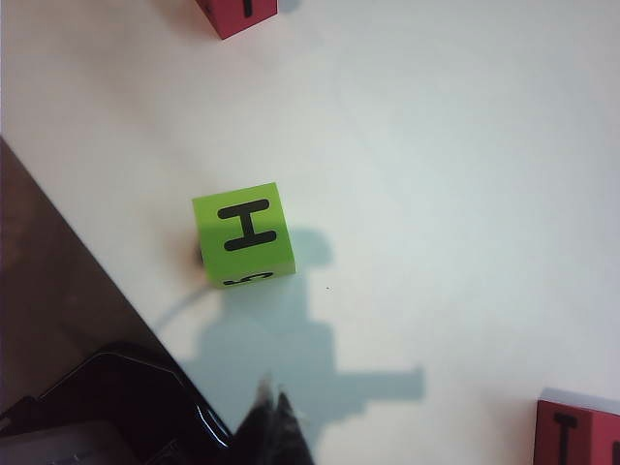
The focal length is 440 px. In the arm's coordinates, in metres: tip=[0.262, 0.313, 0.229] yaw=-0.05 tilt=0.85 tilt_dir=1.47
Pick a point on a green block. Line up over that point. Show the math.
Green block: pixel (242, 225)
Spot straight below the gripper: (284, 377)
Error right in the image ≈ -0.028 m
Error up in the image ≈ 0.085 m
Image right, in the arm's axes = (cos(yaw), sin(yaw)) = (cos(-0.05), sin(-0.05)) = (0.999, -0.050)
Image up, in the arm's axes = (-sin(yaw), cos(yaw)) = (0.050, 0.999)
Move = error right × image right + error up × image up = -0.028 × (0.999, -0.050) + 0.085 × (0.050, 0.999) = (-0.024, 0.086) m
Target = tip + move = (0.262, 0.313) + (-0.024, 0.086) = (0.238, 0.399) m
Distance to move = √((-0.024)² + 0.086²) = 0.089 m
Lined up to begin with (within 0.02 m)? 0.089 ≥ 0.02, so no
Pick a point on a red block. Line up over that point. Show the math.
Red block: pixel (231, 16)
Spot straight below the gripper: (284, 377)
Error right in the image ≈ -0.051 m
Error up in the image ≈ 0.253 m
Image right, in the arm's axes = (cos(yaw), sin(yaw)) = (cos(-0.05), sin(-0.05)) = (0.999, -0.050)
Image up, in the arm's axes = (-sin(yaw), cos(yaw)) = (0.050, 0.999)
Move = error right × image right + error up × image up = -0.051 × (0.999, -0.050) + 0.253 × (0.050, 0.999) = (-0.038, 0.255) m
Target = tip + move = (0.262, 0.313) + (-0.038, 0.255) = (0.224, 0.568) m
Distance to move = √((-0.038)² + 0.255²) = 0.258 m
Lined up to begin with (within 0.02 m)? 0.258 ≥ 0.02, so no
